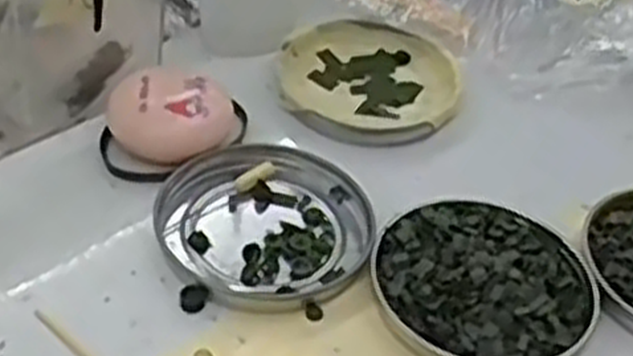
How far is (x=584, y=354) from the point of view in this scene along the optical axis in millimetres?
347

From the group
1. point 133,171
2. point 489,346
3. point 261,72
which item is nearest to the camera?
point 489,346

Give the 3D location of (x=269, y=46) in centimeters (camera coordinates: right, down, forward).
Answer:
(-2.1, -5.9, 45.4)

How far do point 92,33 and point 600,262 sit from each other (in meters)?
0.211

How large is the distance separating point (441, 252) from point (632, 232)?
81 millimetres

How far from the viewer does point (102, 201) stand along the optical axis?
15.06 inches

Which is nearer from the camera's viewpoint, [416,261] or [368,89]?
[416,261]

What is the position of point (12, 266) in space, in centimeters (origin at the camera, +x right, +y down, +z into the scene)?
(-10.7, 3.1, 35.3)

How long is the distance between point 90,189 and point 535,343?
17.4cm

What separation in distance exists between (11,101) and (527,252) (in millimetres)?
201

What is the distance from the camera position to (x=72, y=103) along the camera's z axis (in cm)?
41.1

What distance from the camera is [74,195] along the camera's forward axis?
38.3 cm

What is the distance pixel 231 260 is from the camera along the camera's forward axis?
36.5cm

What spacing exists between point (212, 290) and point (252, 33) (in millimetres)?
143

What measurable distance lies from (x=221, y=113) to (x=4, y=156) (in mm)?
87

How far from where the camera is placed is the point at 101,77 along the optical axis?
409 millimetres

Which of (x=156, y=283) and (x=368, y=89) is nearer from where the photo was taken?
(x=156, y=283)

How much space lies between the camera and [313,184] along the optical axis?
400 mm

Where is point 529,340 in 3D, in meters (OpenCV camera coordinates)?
(0.072, 0.055, 0.344)

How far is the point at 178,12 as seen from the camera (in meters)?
0.477

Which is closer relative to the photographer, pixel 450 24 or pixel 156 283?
pixel 156 283

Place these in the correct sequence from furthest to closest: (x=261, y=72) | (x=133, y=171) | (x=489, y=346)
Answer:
(x=261, y=72)
(x=133, y=171)
(x=489, y=346)

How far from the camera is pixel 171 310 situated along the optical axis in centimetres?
34.7
